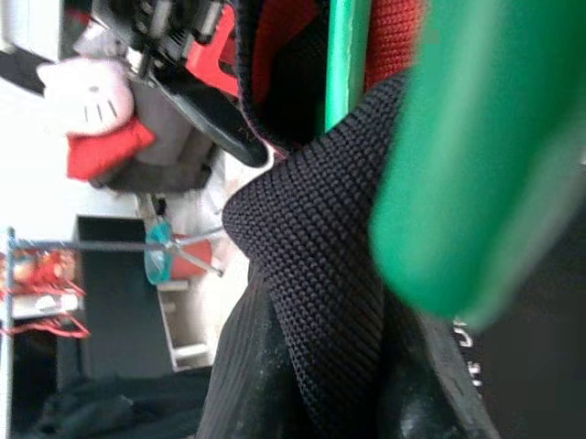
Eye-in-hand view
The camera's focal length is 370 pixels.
closer: point (139, 410) or point (451, 352)	Point (451, 352)
farther of point (264, 68) and point (141, 31)	Point (141, 31)
point (239, 40) camera range	65 millimetres
estimated depth of point (428, 107)	60 millimetres
viewer distance to point (423, 203)	62 millimetres
point-to-point distance point (428, 107)–point (264, 68)	31 millimetres
